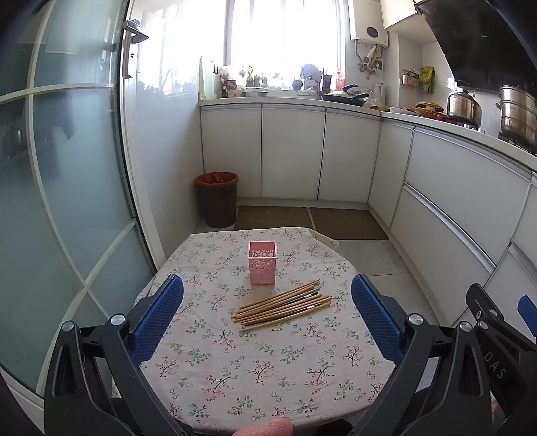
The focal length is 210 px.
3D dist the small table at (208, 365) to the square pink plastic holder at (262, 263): 28.6 centimeters
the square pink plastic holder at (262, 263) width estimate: 7.0 centimeters
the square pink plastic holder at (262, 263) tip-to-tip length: 12.4 centimeters
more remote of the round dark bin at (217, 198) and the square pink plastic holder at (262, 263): the round dark bin
